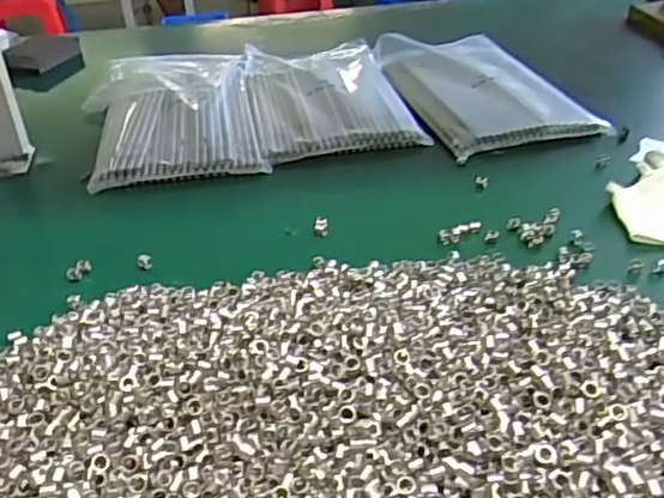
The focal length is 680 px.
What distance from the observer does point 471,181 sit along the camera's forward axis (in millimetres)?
703

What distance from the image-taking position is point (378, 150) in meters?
0.766

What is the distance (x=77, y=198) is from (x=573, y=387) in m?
0.520

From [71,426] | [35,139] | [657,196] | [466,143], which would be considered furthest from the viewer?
[35,139]

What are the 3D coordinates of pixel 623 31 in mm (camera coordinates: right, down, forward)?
(485, -362, 1129)

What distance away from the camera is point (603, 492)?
1.179ft

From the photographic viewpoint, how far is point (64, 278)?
0.576 m

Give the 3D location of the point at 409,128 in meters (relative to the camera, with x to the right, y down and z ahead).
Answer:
(0.088, -0.137, 0.773)

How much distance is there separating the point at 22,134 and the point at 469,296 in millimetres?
543

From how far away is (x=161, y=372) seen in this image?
0.442 meters

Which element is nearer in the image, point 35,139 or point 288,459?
point 288,459

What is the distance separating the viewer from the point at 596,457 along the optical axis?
1.229ft

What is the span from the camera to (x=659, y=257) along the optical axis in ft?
1.860

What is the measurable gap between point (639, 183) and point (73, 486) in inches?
21.20

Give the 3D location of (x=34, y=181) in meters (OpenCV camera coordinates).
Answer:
(-0.327, -0.074, 0.746)

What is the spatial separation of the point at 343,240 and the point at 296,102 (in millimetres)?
296

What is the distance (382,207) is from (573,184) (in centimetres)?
19.6

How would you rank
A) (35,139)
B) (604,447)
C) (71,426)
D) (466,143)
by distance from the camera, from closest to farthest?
(604,447) → (71,426) → (466,143) → (35,139)

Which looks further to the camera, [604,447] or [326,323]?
[326,323]

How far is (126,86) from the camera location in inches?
35.09

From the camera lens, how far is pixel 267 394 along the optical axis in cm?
41.4

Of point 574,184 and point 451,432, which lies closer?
point 451,432

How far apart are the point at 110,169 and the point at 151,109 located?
0.490ft
